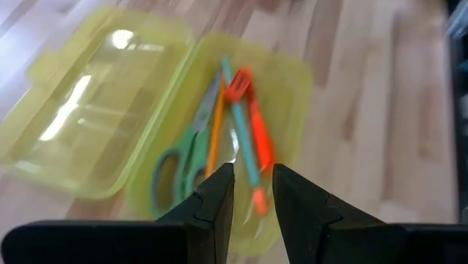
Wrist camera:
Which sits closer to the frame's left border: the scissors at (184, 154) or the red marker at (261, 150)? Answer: the scissors
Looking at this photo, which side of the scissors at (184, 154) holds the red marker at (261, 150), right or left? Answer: right
